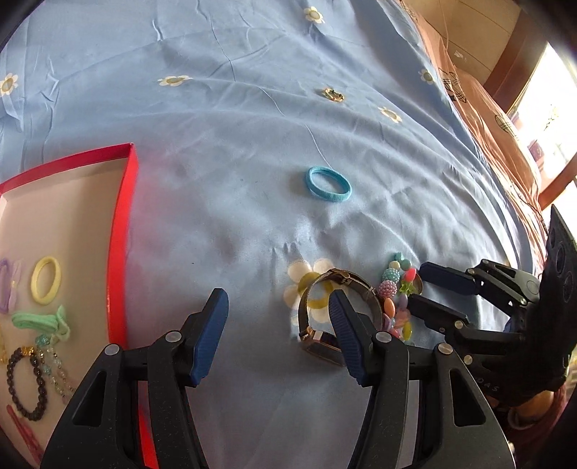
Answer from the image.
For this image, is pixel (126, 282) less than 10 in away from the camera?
yes
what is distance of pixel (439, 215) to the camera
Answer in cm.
19.6 cm
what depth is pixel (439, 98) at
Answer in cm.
36.5 cm
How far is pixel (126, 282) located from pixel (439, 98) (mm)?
676 mm
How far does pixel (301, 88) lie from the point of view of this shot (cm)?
26.5 cm
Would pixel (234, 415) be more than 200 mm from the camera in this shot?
no
